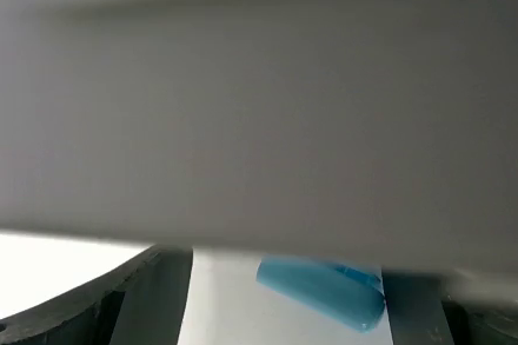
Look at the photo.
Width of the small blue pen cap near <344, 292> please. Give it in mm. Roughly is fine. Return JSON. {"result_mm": 15}
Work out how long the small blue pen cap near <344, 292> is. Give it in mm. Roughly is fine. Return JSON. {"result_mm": 38}
